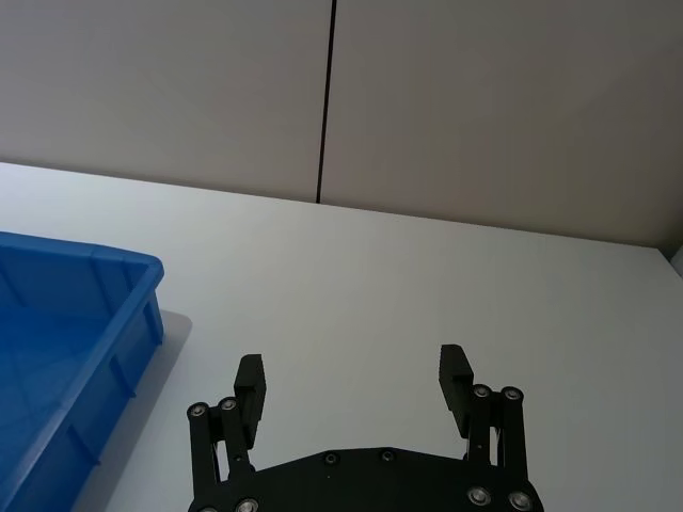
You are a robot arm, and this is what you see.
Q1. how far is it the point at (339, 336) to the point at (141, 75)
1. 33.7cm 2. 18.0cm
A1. 1.

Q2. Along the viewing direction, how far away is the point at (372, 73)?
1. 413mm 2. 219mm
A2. 1.

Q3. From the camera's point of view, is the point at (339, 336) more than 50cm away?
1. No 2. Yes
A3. 1.

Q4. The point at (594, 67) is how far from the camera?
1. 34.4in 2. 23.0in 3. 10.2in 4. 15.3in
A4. 4.

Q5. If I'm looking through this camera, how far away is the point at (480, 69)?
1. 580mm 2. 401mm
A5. 2.

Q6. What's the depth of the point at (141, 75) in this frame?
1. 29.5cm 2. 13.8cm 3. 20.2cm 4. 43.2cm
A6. 4.

